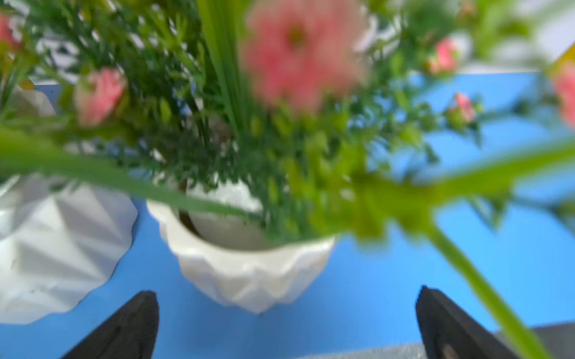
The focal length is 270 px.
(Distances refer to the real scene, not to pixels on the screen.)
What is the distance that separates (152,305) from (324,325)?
0.100 meters

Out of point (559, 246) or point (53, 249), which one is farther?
point (559, 246)

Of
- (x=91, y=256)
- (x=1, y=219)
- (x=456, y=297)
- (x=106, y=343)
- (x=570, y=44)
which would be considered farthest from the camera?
(x=570, y=44)

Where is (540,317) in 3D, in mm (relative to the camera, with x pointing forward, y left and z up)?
(169, -150, -76)

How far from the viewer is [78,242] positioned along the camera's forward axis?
12.7cm

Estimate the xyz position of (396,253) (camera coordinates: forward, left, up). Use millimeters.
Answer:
(179, -70, -44)

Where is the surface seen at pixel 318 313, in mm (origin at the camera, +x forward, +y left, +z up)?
(161, -18, -70)

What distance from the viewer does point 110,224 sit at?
147 millimetres

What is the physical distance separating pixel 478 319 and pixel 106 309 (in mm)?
214

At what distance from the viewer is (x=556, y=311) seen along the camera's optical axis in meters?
0.172

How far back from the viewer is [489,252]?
184 millimetres

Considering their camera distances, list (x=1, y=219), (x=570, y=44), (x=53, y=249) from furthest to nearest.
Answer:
(x=570, y=44) > (x=53, y=249) > (x=1, y=219)

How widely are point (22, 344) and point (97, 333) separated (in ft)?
0.409

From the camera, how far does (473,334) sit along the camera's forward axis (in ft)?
0.255

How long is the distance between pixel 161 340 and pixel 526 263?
227 mm

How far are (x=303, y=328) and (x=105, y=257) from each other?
11.5 cm

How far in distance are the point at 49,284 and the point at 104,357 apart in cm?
8.6

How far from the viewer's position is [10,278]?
108 millimetres

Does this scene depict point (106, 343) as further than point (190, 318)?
No

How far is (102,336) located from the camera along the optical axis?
0.070 meters

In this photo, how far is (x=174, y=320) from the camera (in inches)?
6.07

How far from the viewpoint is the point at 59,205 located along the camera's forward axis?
11.1cm

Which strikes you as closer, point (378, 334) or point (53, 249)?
point (53, 249)
